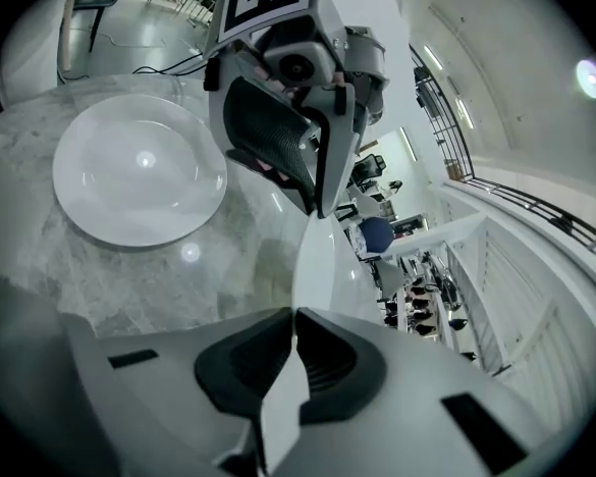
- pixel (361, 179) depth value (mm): 2979
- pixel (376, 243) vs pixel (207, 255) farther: pixel (376, 243)
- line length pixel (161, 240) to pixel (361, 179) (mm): 3449
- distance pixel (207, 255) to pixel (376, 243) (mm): 1850
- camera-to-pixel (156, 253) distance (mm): 87
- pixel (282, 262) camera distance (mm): 198
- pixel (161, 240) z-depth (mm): 84
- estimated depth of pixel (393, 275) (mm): 1592
